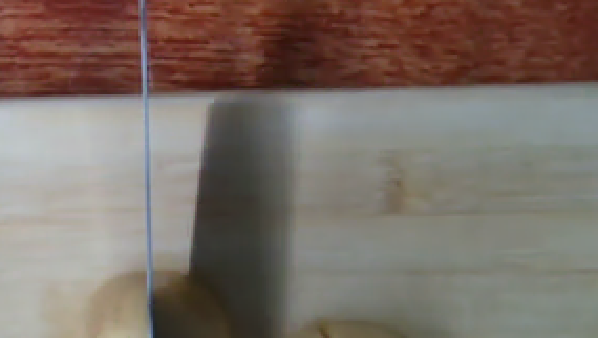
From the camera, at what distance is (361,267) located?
1.013 ft

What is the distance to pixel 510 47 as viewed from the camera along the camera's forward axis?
0.320 metres

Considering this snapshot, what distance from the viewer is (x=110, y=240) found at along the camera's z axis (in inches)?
11.76

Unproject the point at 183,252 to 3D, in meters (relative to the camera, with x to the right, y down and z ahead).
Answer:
(-0.037, 0.027, 0.302)

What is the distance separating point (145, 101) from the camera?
0.295 m

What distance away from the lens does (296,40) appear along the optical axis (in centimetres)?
31.2

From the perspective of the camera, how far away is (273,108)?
299 millimetres

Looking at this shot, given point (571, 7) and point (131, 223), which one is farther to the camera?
point (571, 7)

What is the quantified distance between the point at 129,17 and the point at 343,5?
70 millimetres

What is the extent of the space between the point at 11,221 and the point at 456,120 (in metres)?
0.144

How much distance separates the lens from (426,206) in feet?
1.010

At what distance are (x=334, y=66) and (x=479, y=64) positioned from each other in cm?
4.7

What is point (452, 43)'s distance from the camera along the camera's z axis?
31.8cm

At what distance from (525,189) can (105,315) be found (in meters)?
0.136

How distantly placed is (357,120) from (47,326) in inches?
4.70

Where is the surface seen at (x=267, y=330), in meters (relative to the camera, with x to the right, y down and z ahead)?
(-0.010, 0.052, 0.309)

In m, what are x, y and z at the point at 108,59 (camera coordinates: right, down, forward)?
(-0.062, -0.036, 0.306)

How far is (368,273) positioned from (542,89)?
7.9 cm

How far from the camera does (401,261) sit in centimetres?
31.0
